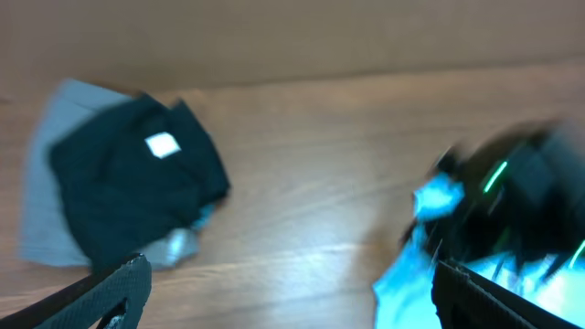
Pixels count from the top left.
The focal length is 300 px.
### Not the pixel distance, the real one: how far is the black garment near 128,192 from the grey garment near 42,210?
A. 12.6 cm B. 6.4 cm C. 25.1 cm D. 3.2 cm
A. 12.6 cm

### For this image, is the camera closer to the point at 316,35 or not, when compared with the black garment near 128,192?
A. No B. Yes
A. No

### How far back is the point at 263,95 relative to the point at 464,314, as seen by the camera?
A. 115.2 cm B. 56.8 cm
B. 56.8 cm

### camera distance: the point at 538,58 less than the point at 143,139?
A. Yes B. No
B. No

